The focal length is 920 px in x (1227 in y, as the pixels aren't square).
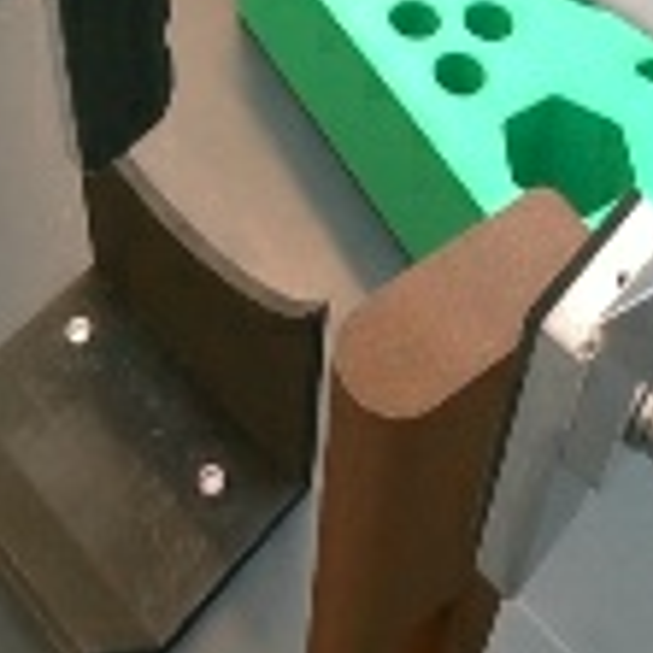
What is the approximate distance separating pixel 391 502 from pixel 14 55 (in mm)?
339

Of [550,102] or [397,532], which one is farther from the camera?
[550,102]

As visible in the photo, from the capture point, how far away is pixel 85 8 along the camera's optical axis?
0.487 feet

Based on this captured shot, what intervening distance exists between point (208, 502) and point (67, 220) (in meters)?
0.134

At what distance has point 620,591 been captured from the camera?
331 millimetres

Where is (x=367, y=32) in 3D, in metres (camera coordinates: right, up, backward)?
(0.016, 0.091, -0.401)

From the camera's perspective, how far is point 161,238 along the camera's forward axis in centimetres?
33.0

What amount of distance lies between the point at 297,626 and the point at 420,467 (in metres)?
0.136

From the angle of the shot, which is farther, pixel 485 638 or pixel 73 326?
pixel 73 326

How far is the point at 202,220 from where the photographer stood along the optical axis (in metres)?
0.411

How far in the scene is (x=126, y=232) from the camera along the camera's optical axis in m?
0.348

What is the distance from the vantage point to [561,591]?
12.96 inches

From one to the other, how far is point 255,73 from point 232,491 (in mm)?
191

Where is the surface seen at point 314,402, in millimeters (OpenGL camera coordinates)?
(-4, -20, -314)

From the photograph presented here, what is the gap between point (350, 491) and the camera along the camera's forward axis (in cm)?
19.7

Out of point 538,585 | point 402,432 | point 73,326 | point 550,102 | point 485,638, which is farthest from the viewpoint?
point 550,102

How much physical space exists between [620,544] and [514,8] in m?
0.180

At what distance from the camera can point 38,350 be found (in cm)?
35.7

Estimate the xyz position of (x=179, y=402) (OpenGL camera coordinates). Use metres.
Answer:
(-0.057, -0.022, -0.349)

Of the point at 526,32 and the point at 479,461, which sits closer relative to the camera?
the point at 479,461

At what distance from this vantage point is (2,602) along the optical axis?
0.308 m

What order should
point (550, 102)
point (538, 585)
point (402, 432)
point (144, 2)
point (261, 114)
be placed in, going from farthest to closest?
point (261, 114)
point (550, 102)
point (538, 585)
point (402, 432)
point (144, 2)

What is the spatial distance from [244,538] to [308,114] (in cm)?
18.5
